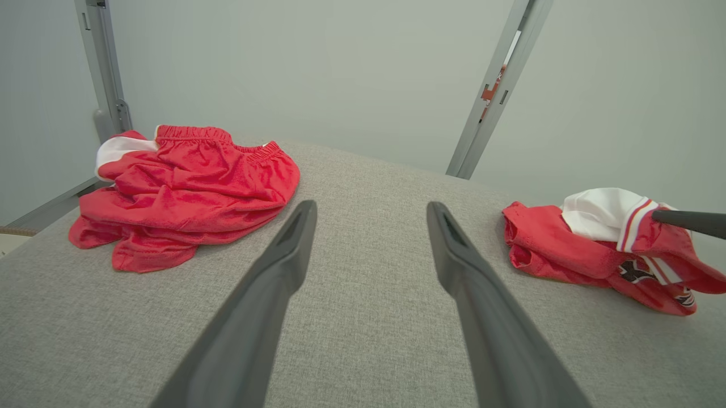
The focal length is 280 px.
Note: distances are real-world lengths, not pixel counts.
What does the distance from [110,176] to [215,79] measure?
0.582m

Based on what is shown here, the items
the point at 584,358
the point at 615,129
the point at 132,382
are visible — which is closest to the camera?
the point at 132,382

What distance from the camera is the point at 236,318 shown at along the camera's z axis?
2.49 inches

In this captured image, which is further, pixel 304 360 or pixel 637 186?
pixel 637 186

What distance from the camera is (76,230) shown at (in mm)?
221

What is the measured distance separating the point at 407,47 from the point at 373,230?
525 millimetres

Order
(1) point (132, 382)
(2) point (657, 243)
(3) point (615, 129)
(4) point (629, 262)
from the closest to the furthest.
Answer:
(1) point (132, 382) < (2) point (657, 243) < (4) point (629, 262) < (3) point (615, 129)

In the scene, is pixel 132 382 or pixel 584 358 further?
pixel 584 358

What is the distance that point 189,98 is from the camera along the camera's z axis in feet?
2.470

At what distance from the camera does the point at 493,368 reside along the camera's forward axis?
0.181 feet

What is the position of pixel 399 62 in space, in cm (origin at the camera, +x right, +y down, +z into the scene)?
(8.9, -31.8, 65.9)

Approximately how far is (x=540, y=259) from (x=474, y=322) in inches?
10.41

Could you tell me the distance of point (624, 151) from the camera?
0.707 meters

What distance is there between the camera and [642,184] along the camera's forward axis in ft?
2.451

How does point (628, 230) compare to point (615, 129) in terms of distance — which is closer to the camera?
point (628, 230)

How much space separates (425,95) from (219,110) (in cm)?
55.6

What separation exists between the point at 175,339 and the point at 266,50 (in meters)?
0.681

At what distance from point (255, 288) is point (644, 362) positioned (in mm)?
336

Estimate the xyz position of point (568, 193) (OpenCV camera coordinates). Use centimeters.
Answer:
(58.9, -0.5, 78.2)

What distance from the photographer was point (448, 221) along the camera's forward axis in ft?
0.303

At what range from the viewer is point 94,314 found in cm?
17.6

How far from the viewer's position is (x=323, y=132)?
2.511ft

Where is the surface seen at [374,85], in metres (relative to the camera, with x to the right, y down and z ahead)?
(0.031, -0.275, 0.691)
